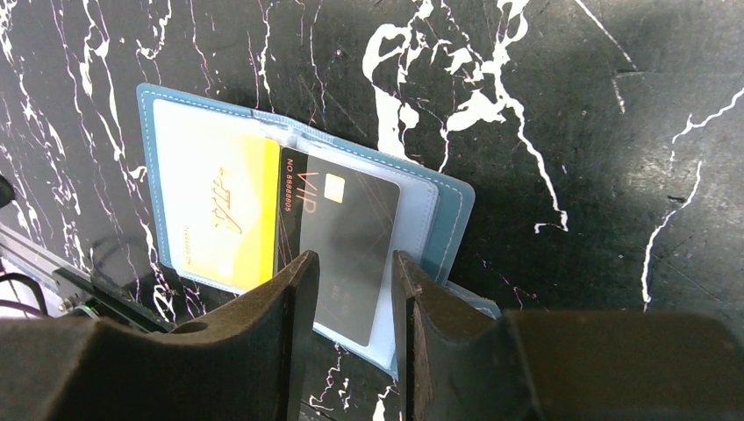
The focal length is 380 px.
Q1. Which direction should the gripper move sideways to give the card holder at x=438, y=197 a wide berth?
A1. left

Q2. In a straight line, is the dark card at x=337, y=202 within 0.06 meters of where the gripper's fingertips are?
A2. Yep.

